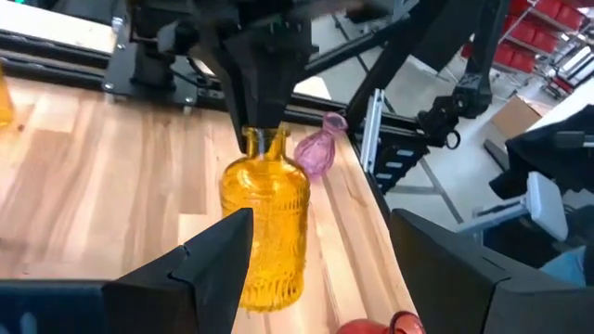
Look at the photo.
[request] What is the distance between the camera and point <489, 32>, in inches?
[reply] 22.0 inches
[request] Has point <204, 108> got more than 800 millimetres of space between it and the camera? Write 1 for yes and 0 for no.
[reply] 0
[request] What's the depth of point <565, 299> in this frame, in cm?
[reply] 4.6 centimetres
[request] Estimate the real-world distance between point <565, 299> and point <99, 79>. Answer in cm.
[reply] 52.1 centimetres
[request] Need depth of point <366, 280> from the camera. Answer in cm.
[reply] 40.6 centimetres
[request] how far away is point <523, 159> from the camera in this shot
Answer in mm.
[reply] 1078 millimetres
